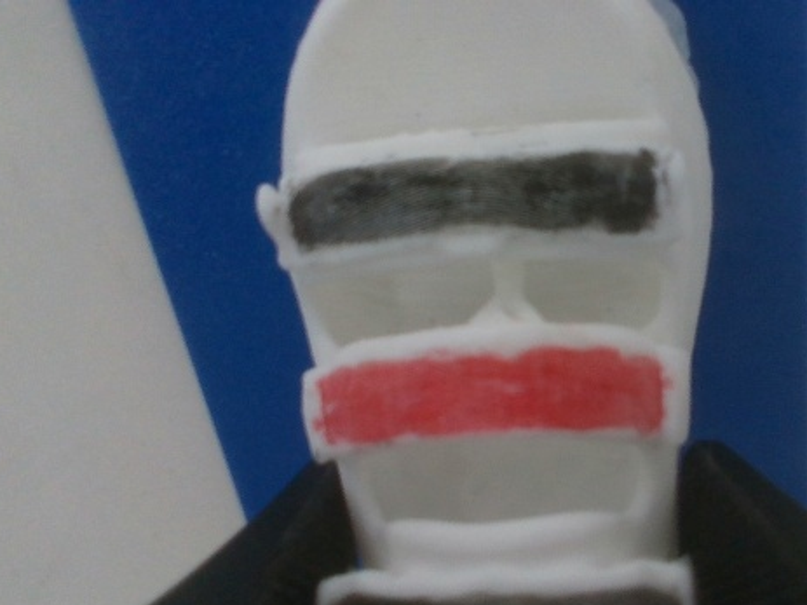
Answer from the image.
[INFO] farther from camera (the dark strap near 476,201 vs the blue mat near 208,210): the blue mat
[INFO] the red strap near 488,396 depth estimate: 7.5 cm
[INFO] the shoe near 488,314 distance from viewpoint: 7.9 cm
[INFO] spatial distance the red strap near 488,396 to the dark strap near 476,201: 1.9 cm
